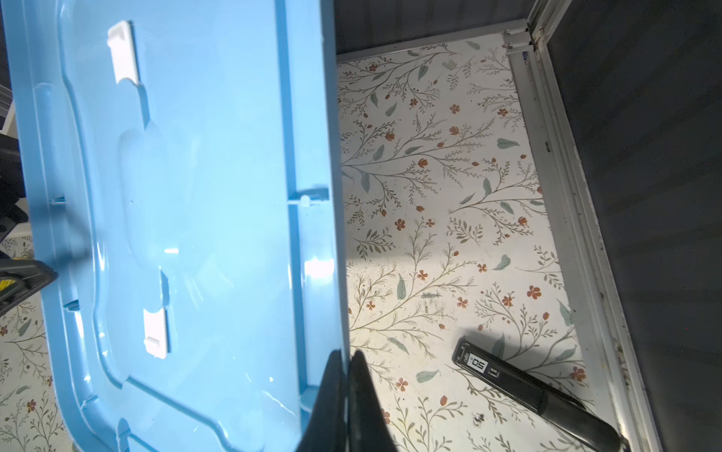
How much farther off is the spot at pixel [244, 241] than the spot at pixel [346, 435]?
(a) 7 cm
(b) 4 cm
b
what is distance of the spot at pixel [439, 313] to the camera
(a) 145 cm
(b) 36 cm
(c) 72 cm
b
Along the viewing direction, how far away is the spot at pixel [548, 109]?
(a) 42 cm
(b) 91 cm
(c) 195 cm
a
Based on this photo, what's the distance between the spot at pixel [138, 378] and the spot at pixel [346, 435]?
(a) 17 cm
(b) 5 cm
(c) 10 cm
a
